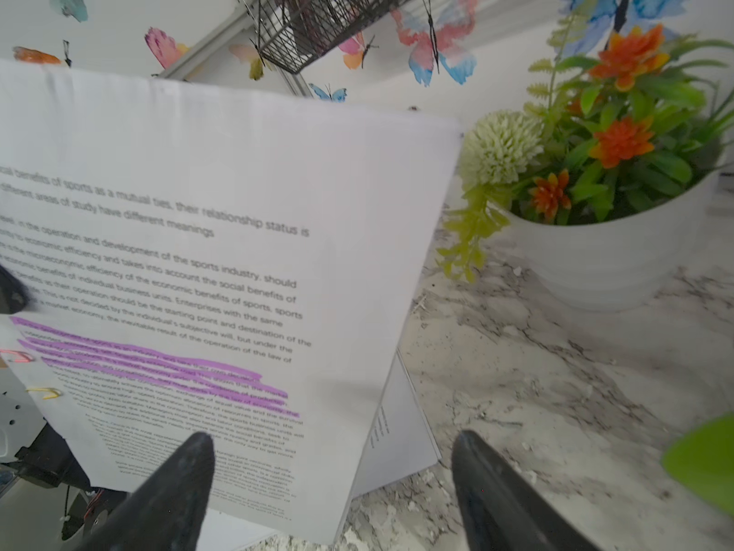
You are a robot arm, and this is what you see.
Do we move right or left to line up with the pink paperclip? From what I can see, left.
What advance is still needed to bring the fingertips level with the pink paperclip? Roughly 6.3 cm ahead of the tips.
